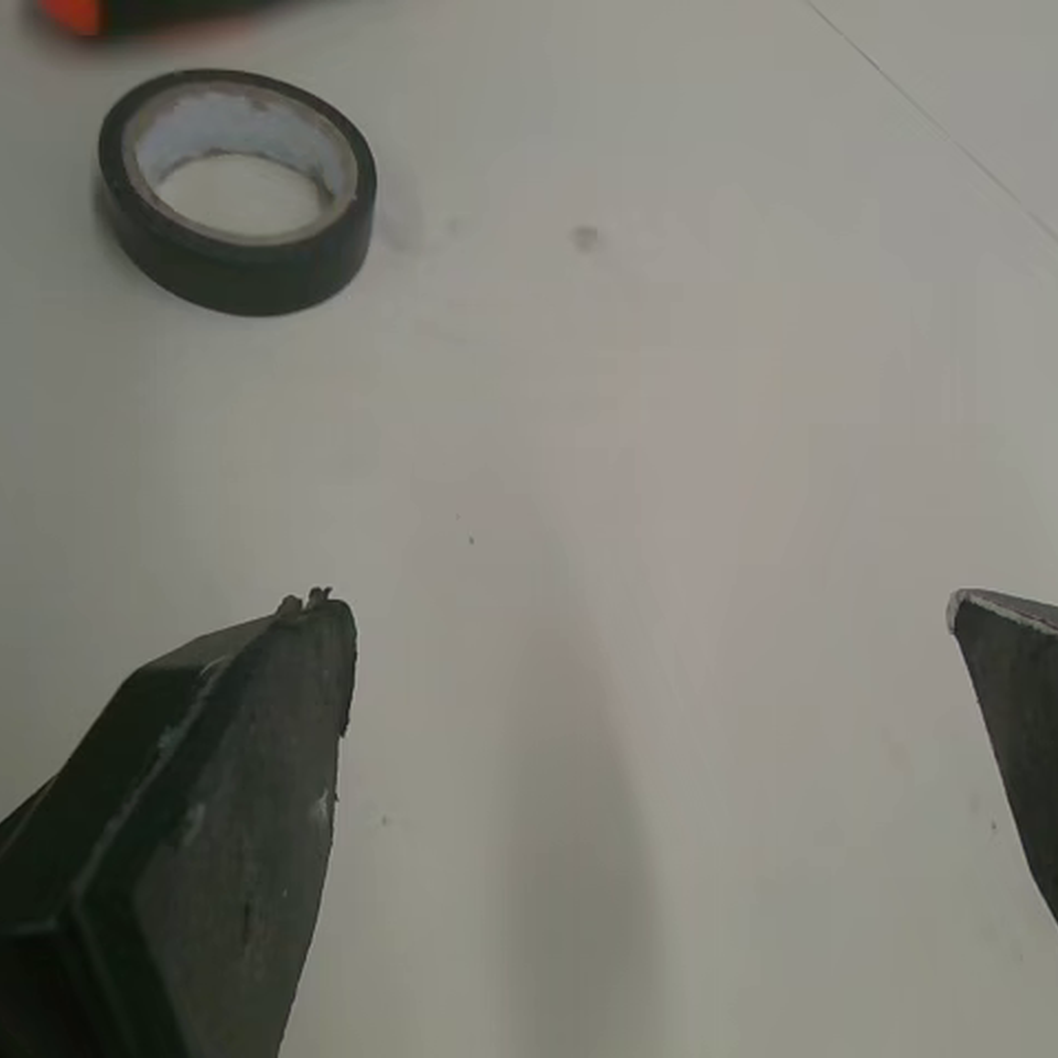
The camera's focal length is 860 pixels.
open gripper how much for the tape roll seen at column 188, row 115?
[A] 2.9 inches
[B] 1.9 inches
[B]
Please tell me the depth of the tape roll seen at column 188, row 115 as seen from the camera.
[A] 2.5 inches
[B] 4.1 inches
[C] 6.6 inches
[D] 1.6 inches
[C]
